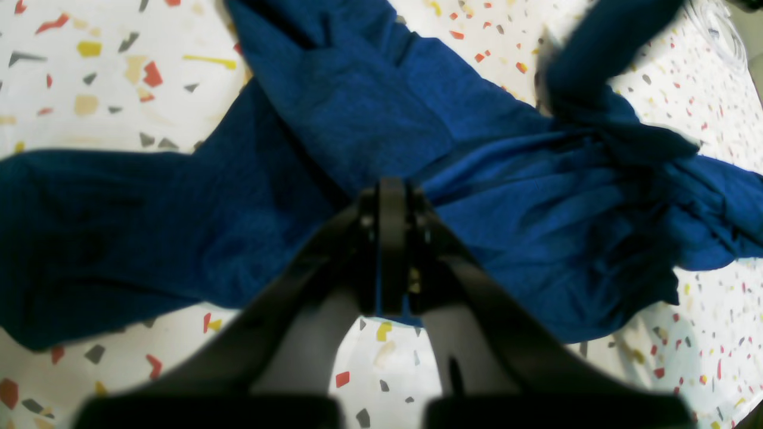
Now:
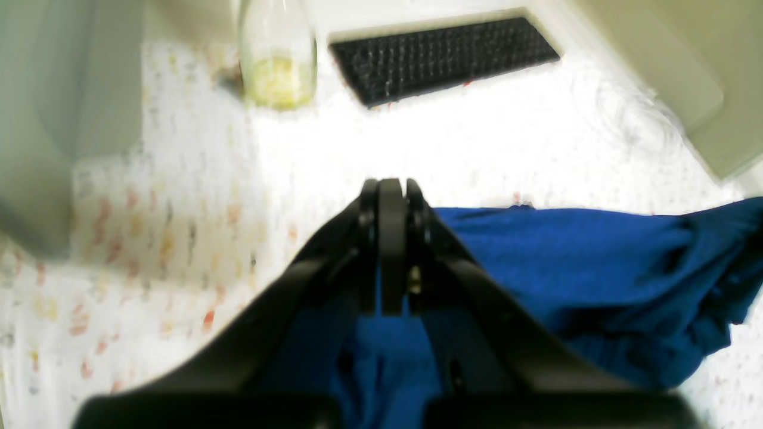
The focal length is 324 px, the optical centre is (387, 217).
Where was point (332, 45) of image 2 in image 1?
out of view
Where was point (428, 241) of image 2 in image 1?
on the gripper
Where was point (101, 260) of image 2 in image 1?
out of view
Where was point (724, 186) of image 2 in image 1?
out of view
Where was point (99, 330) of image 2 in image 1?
out of view
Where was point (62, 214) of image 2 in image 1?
out of view
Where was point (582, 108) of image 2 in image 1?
out of view
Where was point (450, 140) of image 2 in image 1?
out of view
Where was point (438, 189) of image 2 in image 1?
out of view
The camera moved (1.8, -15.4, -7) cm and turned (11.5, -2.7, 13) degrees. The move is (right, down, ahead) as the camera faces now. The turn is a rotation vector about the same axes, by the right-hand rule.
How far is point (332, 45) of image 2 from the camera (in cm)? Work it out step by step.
In image 1: out of view, so can't triangulate
Estimated depth ≈ 50.2 cm
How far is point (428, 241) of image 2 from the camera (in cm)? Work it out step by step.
In image 1: it moves with the camera, so can't triangulate
Estimated depth ≈ 8.8 cm
